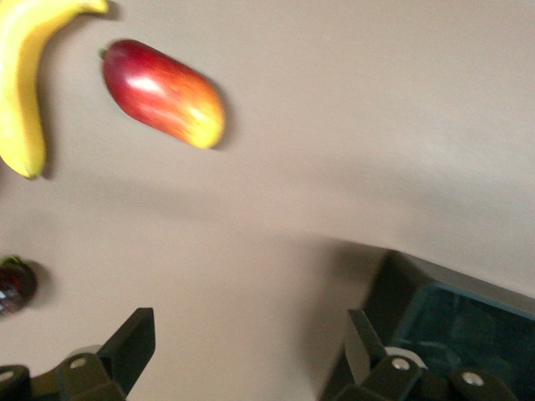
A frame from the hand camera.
Question: Find the gripper displacement, left-right and up-down in the camera view, that aligns it with the mango-like red-yellow fruit at (163, 93). Report lengths in millimetres.
Answer: 80 left; 146 up

Question: How far sideways must you move the gripper to be aligned with the banana at (21, 83) in millimetres?
Answer: 226 left

Question: how much further does the gripper need to advance to be level with the mango-like red-yellow fruit at (163, 93)
Report lengths in millimetres.
Answer: 122

Question: How much should the hand move up or down, in its own frame, to line up with the banana at (21, 83) in millimetres?
Answer: 163 up

Question: How far forward along the gripper's axis does the banana at (21, 83) sit relative to the gripper's fingertips in millimetres?
Answer: 155

